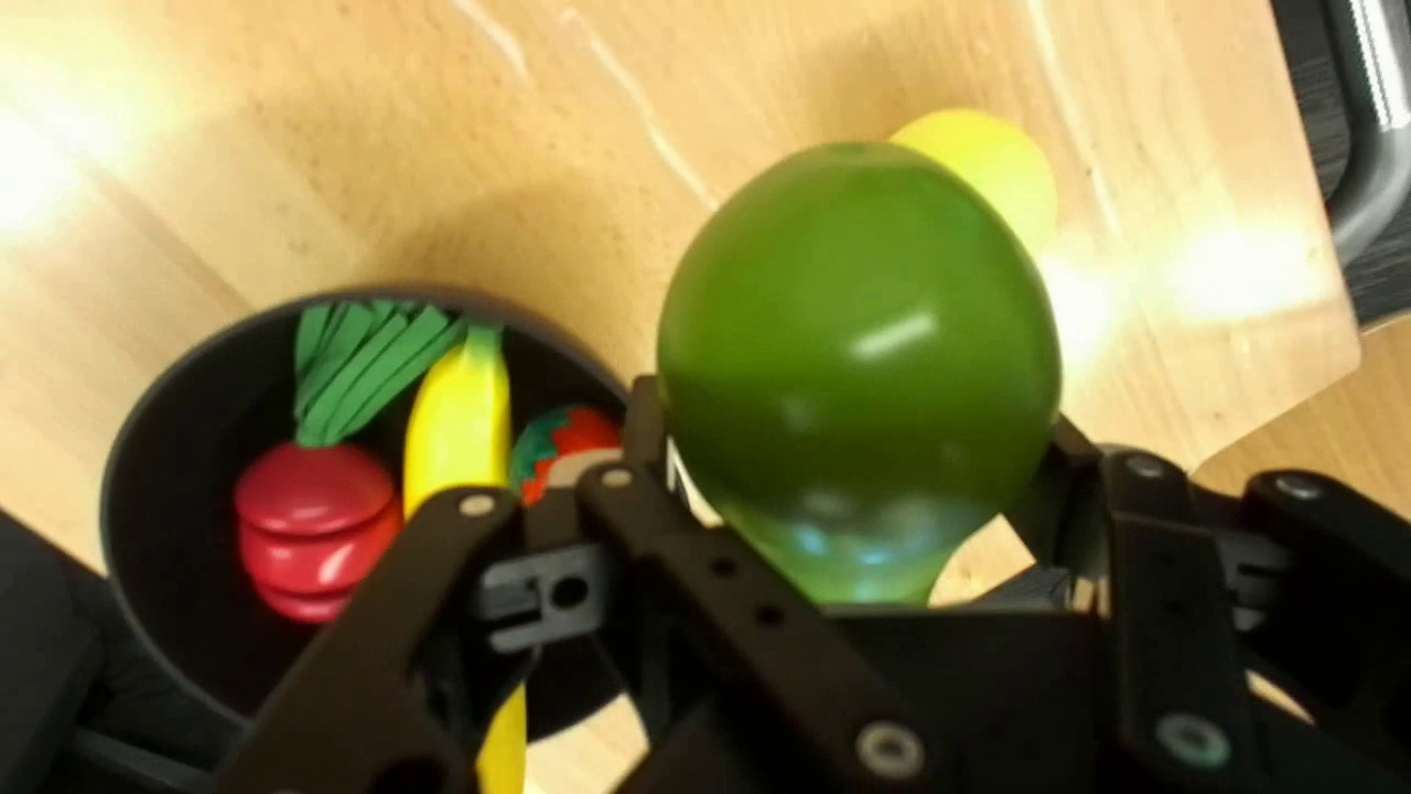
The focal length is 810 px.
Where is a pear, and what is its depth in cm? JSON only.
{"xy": [860, 332], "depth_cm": 12.9}
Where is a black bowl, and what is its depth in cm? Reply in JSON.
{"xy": [183, 474], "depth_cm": 24.9}
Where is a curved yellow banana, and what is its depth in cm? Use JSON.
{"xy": [458, 431], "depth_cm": 25.2}
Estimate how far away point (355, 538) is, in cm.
26.3
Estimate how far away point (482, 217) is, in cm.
26.8
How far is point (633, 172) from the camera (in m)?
0.268
